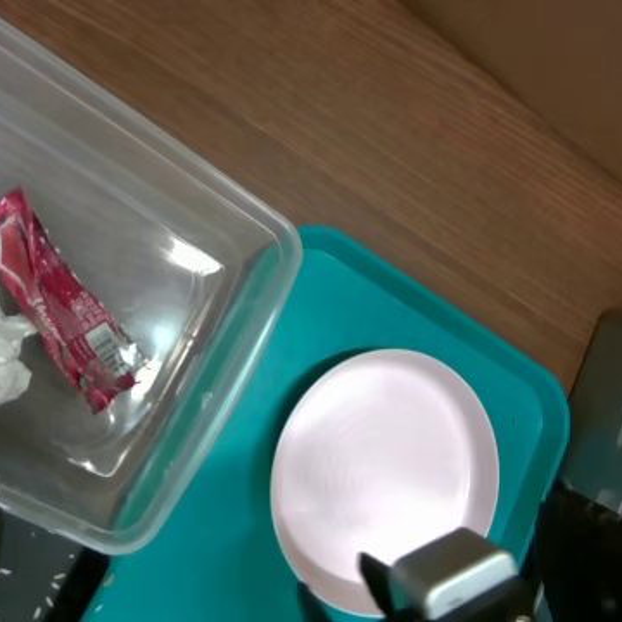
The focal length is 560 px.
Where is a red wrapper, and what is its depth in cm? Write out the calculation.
Pixel: (90, 348)
Endpoints: (31, 319), (80, 283)
Apparent size = √((80 − 31)² + (319 − 283)²) = 61 px
Actual size ≈ 3.4 cm
Distance from the camera = focal length × actual size ÷ apparent size = 560 × 3.4 ÷ 61 = 31.2 cm
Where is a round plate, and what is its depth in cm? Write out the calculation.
Pixel: (386, 460)
Endpoints: (281, 545), (478, 401)
Apparent size = √((478 − 281)² + (545 − 401)²) = 244 px
Actual size ≈ 18.4 cm
Distance from the camera = focal length × actual size ÷ apparent size = 560 × 18.4 ÷ 244 = 42.2 cm
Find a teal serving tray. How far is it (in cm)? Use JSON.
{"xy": [209, 572], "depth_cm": 36.9}
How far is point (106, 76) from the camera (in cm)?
37.0
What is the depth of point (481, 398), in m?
0.452
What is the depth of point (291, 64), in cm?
41.7
